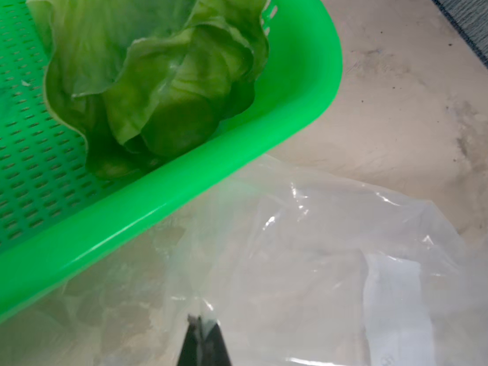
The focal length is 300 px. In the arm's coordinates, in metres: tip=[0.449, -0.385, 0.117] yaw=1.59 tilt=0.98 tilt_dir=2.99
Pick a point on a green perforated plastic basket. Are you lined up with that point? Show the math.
Green perforated plastic basket: pixel (116, 229)
Going straight down, the gripper lands at: (166, 334)
Offset right in the picture ≈ -0.031 m
Offset up in the picture ≈ 0.028 m
Picture right, in the arm's axes = (cos(yaw), sin(yaw)) = (cos(1.59), sin(1.59)) = (-0.019, 1.000)
Picture up, in the arm's axes = (-sin(yaw), cos(yaw)) = (-1.000, -0.019)
Move = offset right × picture right + offset up × picture up = -0.031 × (-0.019, 1.000) + 0.028 × (-1.000, -0.019) = (-0.027, -0.032) m
New position = tip + move = (0.449, -0.385) + (-0.027, -0.032) = (0.422, -0.417) m
Length of the move = √((-0.027)² + (-0.032)²) = 0.042 m
Lined up (within 0.02 m)? 0.042 ≥ 0.02, so no
